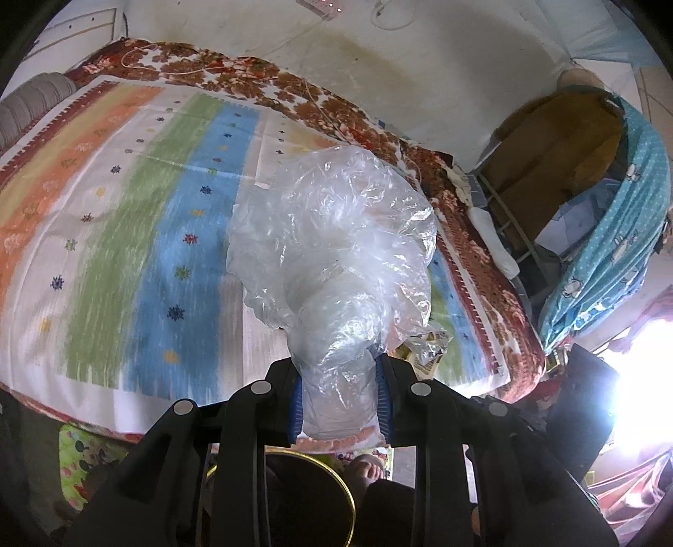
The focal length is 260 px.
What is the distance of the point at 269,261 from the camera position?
10.1 cm

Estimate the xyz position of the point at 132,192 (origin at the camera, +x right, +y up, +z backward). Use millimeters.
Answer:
(-340, 140, -303)

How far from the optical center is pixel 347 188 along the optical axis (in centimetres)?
10.6

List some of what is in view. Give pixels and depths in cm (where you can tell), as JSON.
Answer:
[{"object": "striped bedspread", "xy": [126, 236], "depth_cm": 27.0}, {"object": "crumpled clear plastic bag", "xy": [336, 248]}, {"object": "blue cloth", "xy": [610, 236]}]

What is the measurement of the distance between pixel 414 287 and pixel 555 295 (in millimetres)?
1057

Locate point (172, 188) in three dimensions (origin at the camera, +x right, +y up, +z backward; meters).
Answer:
(-0.288, 0.154, -0.357)

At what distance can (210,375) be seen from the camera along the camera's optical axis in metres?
0.26

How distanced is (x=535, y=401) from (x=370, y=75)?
2.85 meters

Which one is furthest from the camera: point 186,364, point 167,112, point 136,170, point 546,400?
point 546,400

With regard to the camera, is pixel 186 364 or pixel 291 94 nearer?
pixel 186 364

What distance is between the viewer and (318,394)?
3.34 inches

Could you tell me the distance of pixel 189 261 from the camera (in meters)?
0.32

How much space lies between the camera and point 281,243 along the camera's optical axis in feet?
0.33

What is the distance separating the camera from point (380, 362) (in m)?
0.09

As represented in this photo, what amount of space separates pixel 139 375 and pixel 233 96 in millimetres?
837

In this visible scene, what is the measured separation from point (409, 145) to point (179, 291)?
3.922 ft

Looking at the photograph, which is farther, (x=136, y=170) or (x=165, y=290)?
(x=136, y=170)

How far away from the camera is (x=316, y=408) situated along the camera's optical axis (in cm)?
8.6
